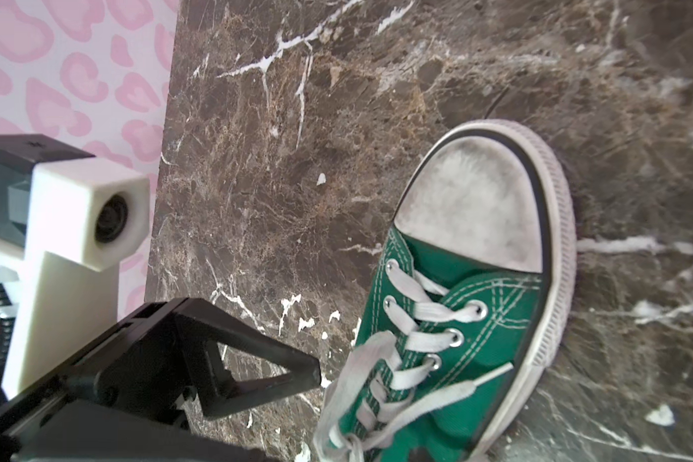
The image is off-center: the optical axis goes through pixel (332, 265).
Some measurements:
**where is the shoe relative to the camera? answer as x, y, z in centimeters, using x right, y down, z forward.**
(5.7, 2.0, 15.2)

